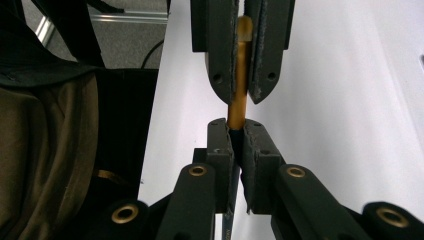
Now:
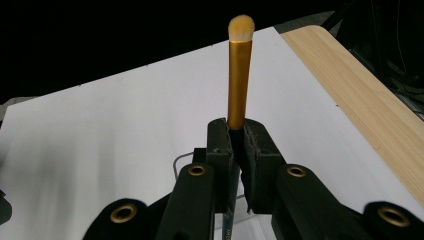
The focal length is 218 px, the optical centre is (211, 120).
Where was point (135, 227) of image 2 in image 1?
on the gripper
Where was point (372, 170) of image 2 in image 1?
out of view
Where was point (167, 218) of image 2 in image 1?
on the gripper
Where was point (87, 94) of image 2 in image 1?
out of view
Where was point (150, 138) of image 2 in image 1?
out of view
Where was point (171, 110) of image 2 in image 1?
out of view
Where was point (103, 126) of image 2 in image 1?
out of view
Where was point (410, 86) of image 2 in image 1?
out of view
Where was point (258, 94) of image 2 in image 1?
out of view
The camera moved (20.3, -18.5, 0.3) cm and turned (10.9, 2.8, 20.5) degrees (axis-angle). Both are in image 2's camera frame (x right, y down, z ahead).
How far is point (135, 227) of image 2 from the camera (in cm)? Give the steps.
In image 1: it moves with the camera, so can't triangulate
Depth ≈ 5.2 cm
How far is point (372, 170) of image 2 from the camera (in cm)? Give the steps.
In image 1: out of view, so can't triangulate
Depth ≈ 25.5 cm
